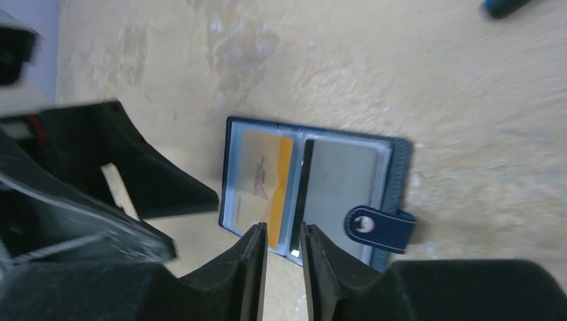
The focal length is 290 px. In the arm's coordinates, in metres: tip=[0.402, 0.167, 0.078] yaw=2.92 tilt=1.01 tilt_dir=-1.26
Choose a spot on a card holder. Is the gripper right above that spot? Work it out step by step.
Card holder: at (303, 172)
Where the gripper would land: (345, 202)
Offset right in the picture ~ -0.034 m
Offset up in the picture ~ 0.020 m
Picture right, in the arm's axes = (cos(yaw), sin(yaw)) = (cos(2.92), sin(2.92)) = (-0.976, 0.220)
Picture up, in the arm's axes = (-sin(yaw), cos(yaw)) = (-0.220, -0.976)
Move = offset right * picture right + offset up * picture up = -0.034 * (-0.976, 0.220) + 0.020 * (-0.220, -0.976) = (0.029, -0.027) m
Target = tip + move = (0.402, 0.167) + (0.029, -0.027) = (0.431, 0.140) m
Length of the move = sqrt(0.029**2 + (-0.027)**2) = 0.040 m
Lined up (within 0.02 m)? 0.040 >= 0.02, so no
